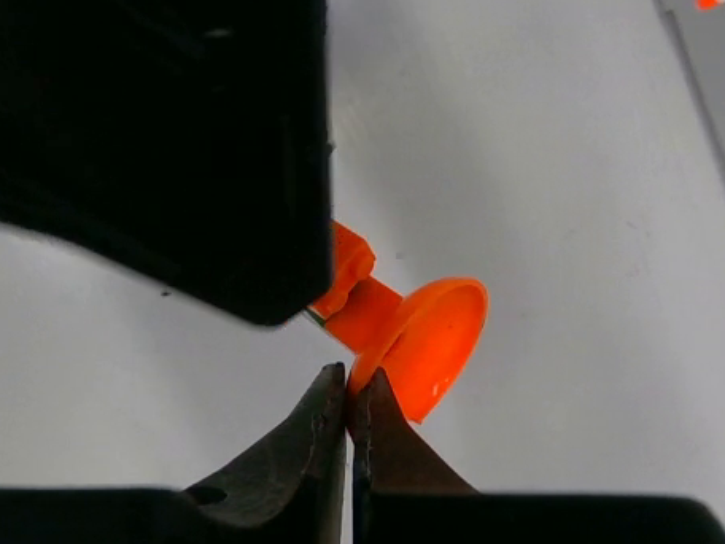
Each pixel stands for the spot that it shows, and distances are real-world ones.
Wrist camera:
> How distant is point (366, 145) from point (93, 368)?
6.0 in.
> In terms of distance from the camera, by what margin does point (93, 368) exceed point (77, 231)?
8.0 in.
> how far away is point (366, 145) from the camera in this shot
10.7 in.
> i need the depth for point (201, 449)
10.9 in.
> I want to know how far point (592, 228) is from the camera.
11.3 in.
